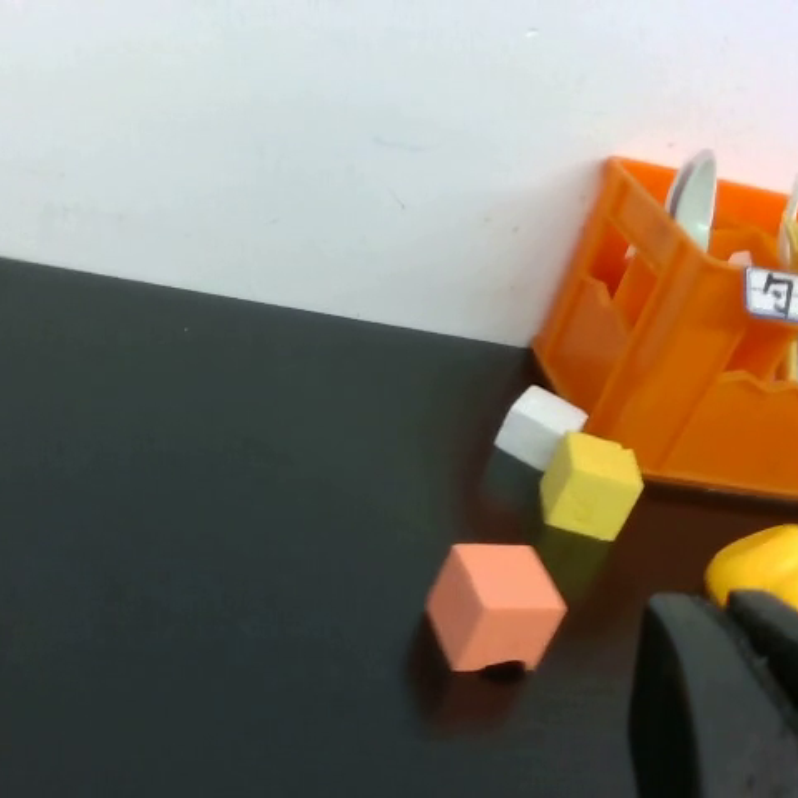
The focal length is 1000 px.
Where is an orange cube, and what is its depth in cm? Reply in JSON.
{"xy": [494, 605], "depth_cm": 38.7}
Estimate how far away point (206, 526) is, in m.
0.436
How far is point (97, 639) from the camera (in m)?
0.369
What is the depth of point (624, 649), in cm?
44.3
